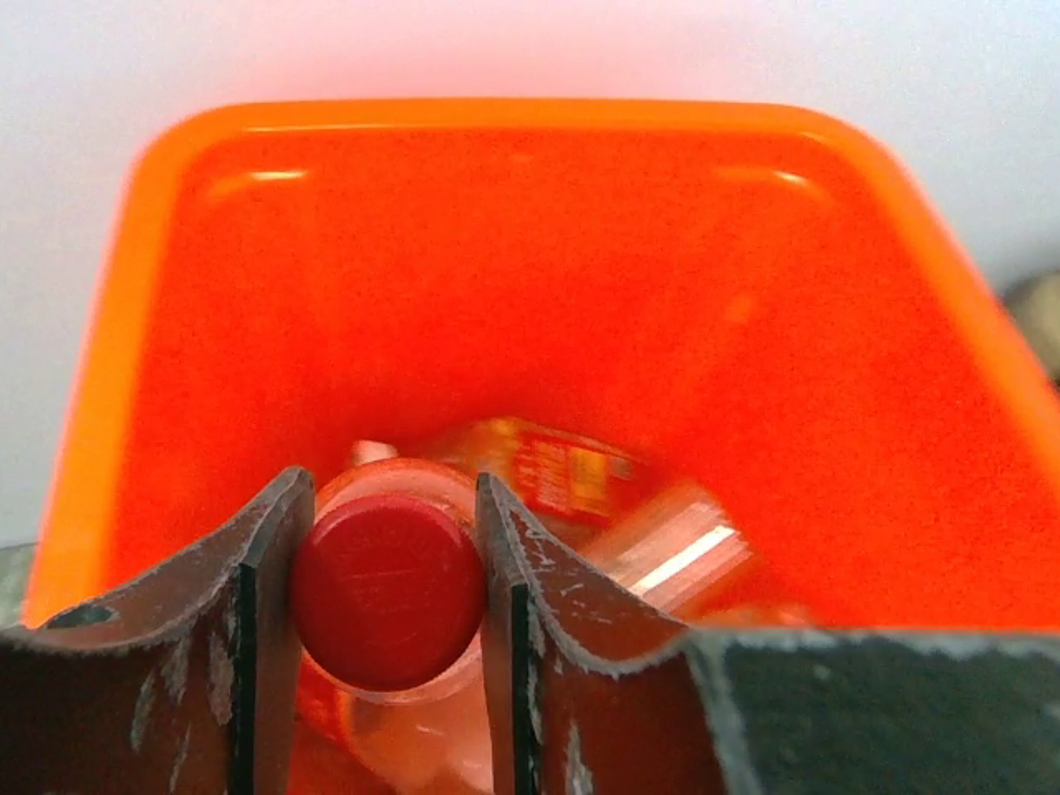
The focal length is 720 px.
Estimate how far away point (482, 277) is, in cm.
34.4
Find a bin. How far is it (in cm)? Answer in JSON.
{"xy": [666, 277], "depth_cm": 35.3}
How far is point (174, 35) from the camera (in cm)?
28.4
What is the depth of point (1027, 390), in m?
0.225
